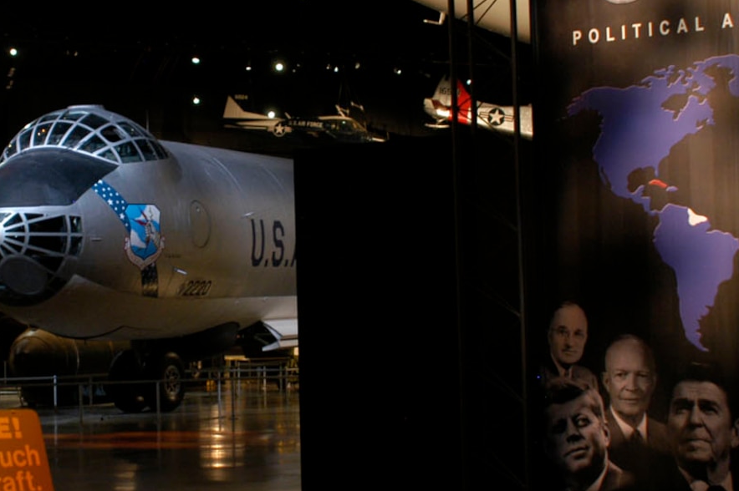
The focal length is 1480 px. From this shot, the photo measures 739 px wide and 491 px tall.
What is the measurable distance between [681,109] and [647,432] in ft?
6.60

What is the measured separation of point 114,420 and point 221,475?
10646 mm

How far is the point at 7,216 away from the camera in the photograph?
21.0 meters

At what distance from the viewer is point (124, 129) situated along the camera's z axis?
22516 millimetres

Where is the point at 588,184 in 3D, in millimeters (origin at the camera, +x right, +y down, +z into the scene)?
(1397, -395, 9640)

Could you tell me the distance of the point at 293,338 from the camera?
1062 inches

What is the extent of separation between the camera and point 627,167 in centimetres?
952

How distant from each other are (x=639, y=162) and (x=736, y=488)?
208 cm

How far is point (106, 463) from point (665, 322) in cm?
961

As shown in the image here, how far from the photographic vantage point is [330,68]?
3888 cm

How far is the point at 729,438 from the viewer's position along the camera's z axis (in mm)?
9071

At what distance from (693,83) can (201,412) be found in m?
20.3

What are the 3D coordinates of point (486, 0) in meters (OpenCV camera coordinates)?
(0.80, -1.70, 10.33)

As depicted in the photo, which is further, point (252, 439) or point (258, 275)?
point (258, 275)

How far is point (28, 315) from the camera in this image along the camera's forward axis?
2181cm

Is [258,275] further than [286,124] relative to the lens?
No

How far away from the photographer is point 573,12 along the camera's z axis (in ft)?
32.1

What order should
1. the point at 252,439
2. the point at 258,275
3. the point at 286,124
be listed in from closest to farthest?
the point at 252,439
the point at 258,275
the point at 286,124

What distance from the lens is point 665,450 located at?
9.23 m

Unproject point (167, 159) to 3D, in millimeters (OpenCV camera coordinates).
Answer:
(-3160, -1341, 23014)

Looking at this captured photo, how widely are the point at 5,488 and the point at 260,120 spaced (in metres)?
33.8

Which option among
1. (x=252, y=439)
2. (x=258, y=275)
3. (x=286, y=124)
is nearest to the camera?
(x=252, y=439)
